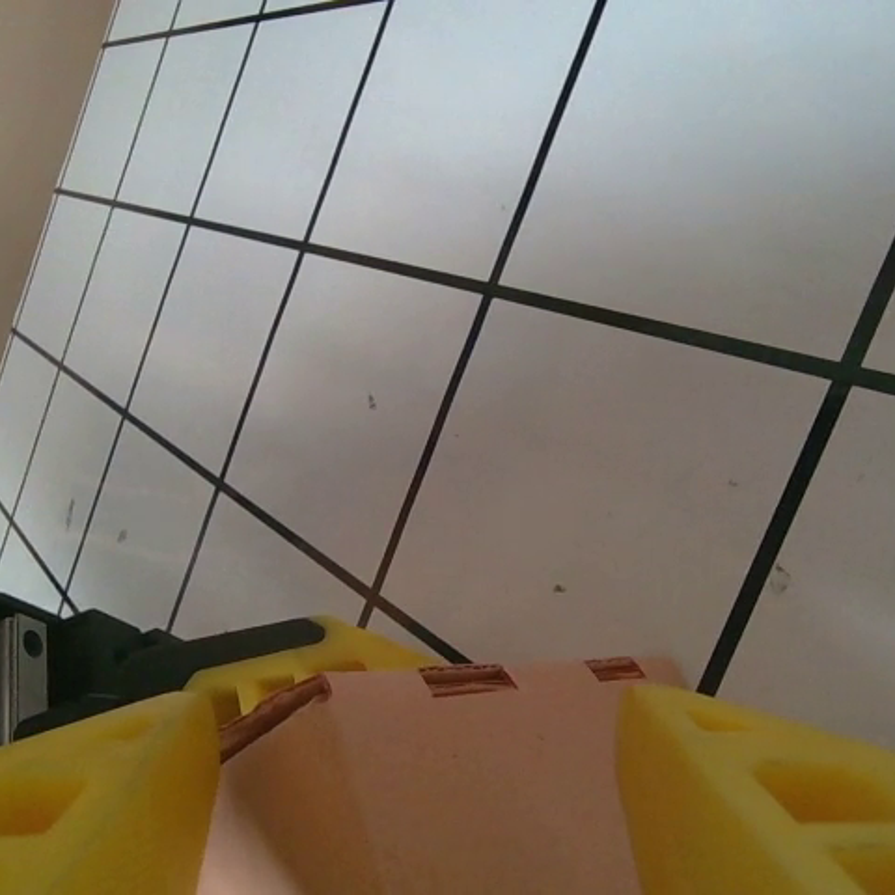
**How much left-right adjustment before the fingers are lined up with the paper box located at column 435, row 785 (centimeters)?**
right by 0.3

